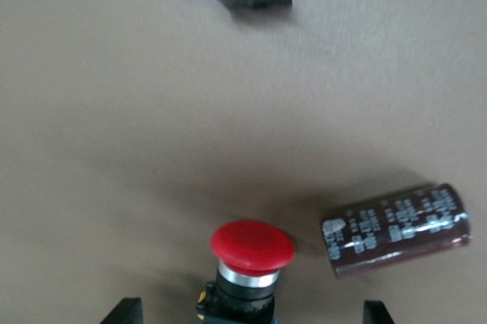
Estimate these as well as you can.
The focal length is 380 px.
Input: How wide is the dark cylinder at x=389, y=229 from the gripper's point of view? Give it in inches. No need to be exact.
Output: roughly 1 inch
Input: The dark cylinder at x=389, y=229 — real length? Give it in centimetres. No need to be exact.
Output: Roughly 6 centimetres at its longest.
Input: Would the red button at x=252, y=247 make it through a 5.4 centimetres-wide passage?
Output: Yes.
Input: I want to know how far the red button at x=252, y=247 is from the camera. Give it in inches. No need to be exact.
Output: It's 7 inches away.
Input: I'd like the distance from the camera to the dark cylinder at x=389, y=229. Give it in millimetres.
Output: Close to 163 millimetres.
